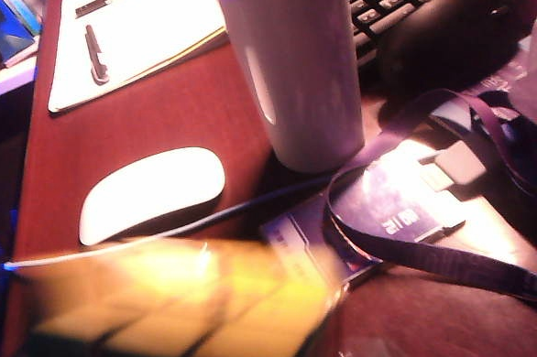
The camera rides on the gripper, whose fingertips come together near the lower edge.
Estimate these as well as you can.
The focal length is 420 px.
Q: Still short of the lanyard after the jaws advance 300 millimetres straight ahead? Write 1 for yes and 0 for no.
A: 0
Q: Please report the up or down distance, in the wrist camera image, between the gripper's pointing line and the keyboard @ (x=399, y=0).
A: Target offset 33 millimetres up.
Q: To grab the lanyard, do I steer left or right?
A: For the lanyard, it's right.
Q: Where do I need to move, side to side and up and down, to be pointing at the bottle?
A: Adjust 29 millimetres to the right and 21 millimetres up.
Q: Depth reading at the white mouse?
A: The white mouse sits about 300 millimetres away.
